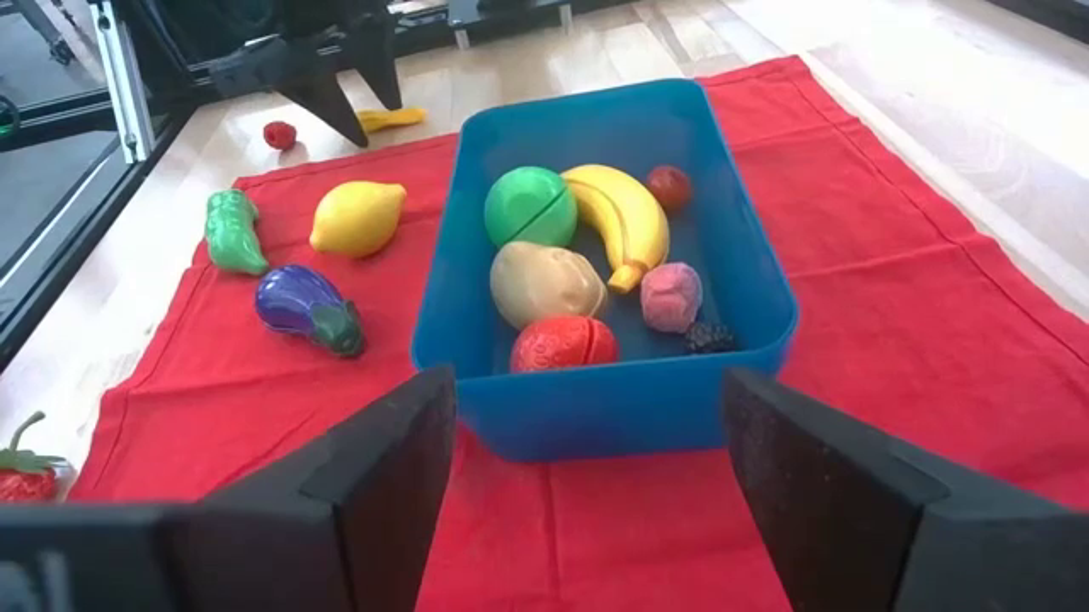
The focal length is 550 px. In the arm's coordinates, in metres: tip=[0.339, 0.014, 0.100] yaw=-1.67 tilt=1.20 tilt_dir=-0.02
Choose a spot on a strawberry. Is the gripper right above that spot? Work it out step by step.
Strawberry: at (28, 475)
Going straight down, the gripper lands at: (639, 594)
Gap right in the image ≈ -0.258 m
Gap up in the image ≈ 0.058 m
Image right, in the arm's axes = (cos(yaw), sin(yaw)) = (cos(-1.67), sin(-1.67)) = (-0.099, -0.995)
Image up, in the arm's axes = (-sin(yaw), cos(yaw)) = (0.995, -0.099)
Move = gap right * image right + gap up * image up = -0.258 * (-0.099, -0.995) + 0.058 * (0.995, -0.099) = (0.083, 0.251) m
Goal = tip + move = (0.339, 0.014) + (0.083, 0.251) = (0.422, 0.265) m
Length of the move = sqrt(0.083^2 + 0.251^2) = 0.264 m
Lined up (within 0.02 m)? 0.264 >= 0.02, so no
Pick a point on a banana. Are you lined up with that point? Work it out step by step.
Banana: at (621, 211)
Going straight down, the gripper lands at: (639, 594)
Gap right in the image ≈ 0.015 m (measured in the arm's xy plane; from this camera angle, the point appears left of the landing spot)
Gap up in the image ≈ 0.167 m
Image right, in the arm's axes = (cos(yaw), sin(yaw)) = (cos(-1.67), sin(-1.67)) = (-0.099, -0.995)
Image up, in the arm's axes = (-sin(yaw), cos(yaw)) = (0.995, -0.099)
Move = gap right * image right + gap up * image up = 0.015 * (-0.099, -0.995) + 0.167 * (0.995, -0.099) = (0.165, -0.031) m
Goal = tip + move = (0.339, 0.014) + (0.165, -0.031) = (0.504, -0.017) m
Length of the move = sqrt(0.165^2 + (-0.031)^2) = 0.168 m
Lined up (within 0.02 m)? 0.168 >= 0.02, so no
